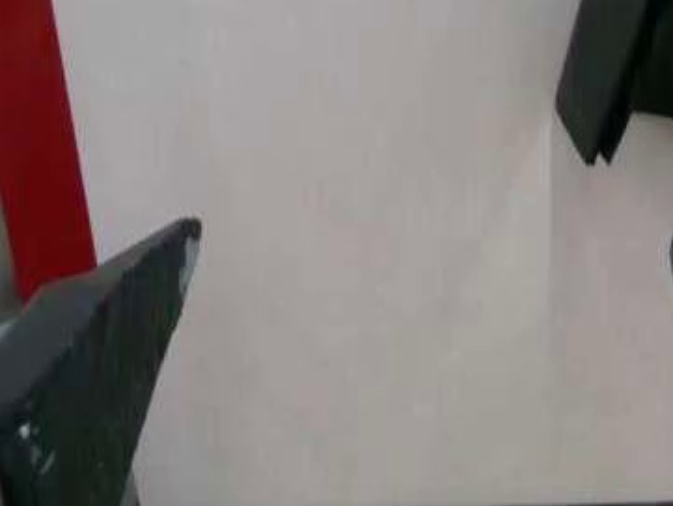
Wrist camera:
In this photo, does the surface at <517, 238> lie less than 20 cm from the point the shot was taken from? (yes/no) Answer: no
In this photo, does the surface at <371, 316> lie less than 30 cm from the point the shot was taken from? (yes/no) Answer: no
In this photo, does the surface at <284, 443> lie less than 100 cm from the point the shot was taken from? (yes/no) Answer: yes
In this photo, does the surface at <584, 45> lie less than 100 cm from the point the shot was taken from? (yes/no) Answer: yes
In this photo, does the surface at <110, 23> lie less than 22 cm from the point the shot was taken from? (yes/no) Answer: no
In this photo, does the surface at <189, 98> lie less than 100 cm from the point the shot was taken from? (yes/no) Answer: yes
